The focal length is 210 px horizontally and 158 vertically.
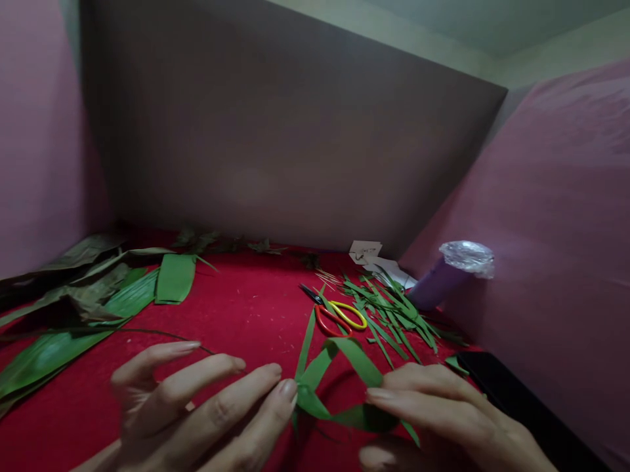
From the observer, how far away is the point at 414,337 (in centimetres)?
39.6

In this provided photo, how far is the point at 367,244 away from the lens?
691 millimetres

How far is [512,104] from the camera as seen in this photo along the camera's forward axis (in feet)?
1.496

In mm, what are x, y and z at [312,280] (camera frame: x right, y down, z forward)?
(-6, 140, 492)

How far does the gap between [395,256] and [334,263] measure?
0.240m

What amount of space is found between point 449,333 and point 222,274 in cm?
48.9

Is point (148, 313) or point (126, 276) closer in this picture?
point (148, 313)

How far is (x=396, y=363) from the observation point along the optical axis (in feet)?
1.074

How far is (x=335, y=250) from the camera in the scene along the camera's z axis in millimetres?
659

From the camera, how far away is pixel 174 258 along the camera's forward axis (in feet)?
1.372

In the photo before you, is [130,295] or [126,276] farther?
[126,276]

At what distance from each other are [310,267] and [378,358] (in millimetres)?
281

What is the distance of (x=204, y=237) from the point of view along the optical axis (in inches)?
20.69

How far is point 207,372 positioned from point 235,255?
0.418 metres

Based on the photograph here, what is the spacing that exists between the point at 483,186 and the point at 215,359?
0.607 meters

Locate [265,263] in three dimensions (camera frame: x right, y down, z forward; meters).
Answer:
(-0.122, 0.091, 0.503)

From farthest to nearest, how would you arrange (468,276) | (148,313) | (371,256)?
(371,256) > (468,276) > (148,313)

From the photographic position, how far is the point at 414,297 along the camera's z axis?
0.500 m

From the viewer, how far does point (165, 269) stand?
0.388 meters

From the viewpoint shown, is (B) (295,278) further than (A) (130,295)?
Yes

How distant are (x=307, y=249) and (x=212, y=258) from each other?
0.863ft

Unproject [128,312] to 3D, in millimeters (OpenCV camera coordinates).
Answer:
(-282, 155, 294)

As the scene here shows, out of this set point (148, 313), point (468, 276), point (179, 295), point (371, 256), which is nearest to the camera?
point (148, 313)
